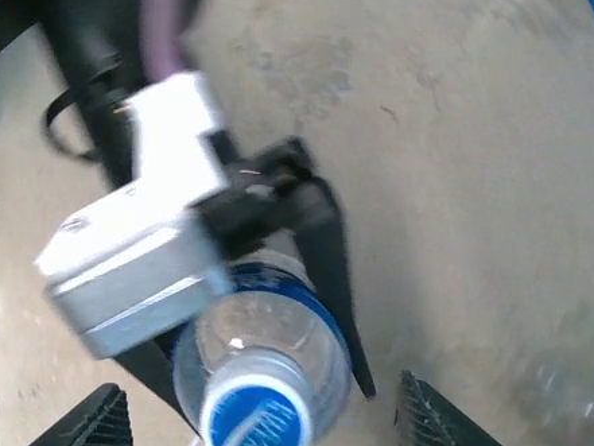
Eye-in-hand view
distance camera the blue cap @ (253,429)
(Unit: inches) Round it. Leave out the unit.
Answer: 5
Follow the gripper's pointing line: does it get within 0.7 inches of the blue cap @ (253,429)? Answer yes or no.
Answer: no
